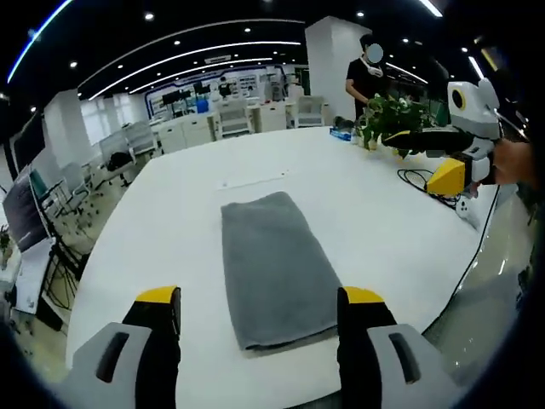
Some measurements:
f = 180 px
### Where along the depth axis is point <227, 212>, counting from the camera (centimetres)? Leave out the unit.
44.4

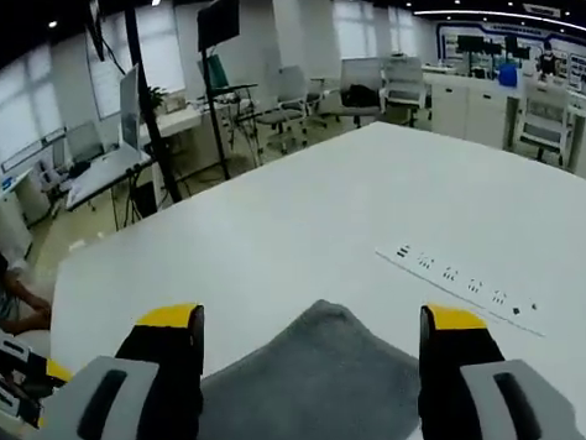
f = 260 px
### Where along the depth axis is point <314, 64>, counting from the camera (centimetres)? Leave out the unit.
370.8

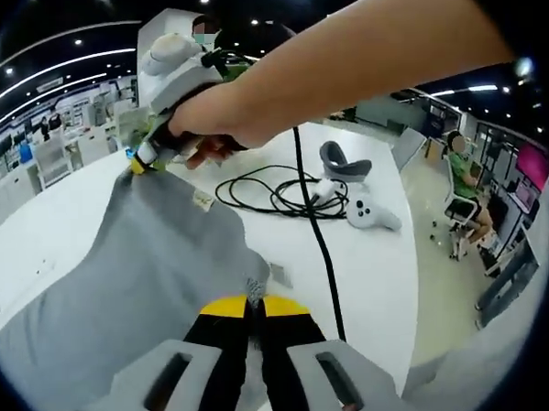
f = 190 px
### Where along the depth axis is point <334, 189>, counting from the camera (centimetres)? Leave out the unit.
43.3

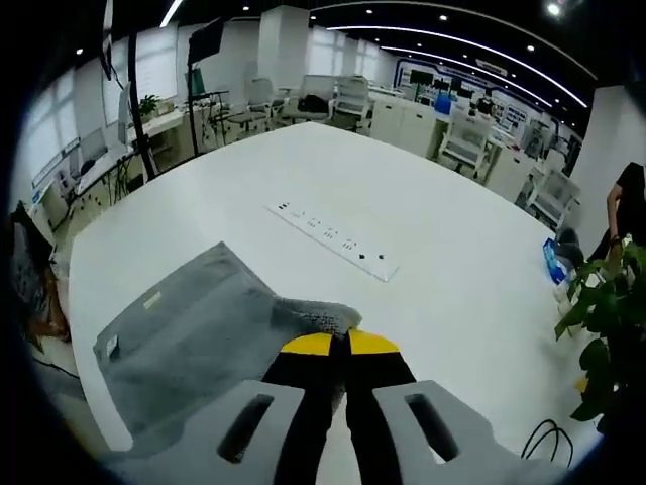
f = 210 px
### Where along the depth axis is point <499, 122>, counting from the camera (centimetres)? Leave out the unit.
383.4

